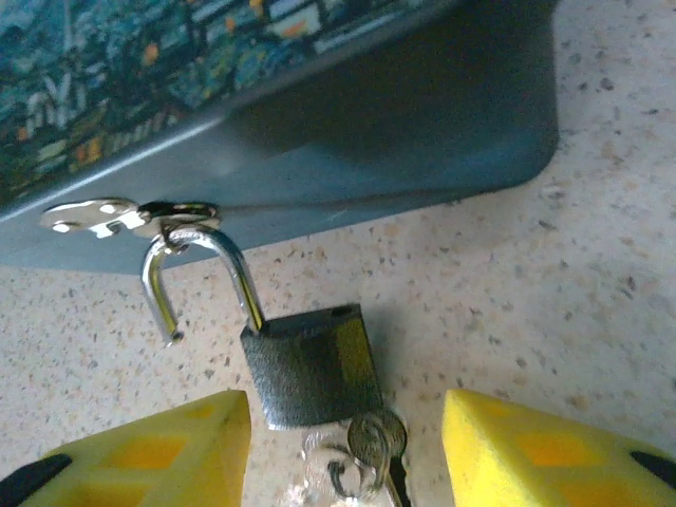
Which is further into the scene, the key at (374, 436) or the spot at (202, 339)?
the spot at (202, 339)
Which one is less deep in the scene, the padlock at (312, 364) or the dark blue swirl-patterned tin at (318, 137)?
the dark blue swirl-patterned tin
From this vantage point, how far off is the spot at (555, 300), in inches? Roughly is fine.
about 4 in
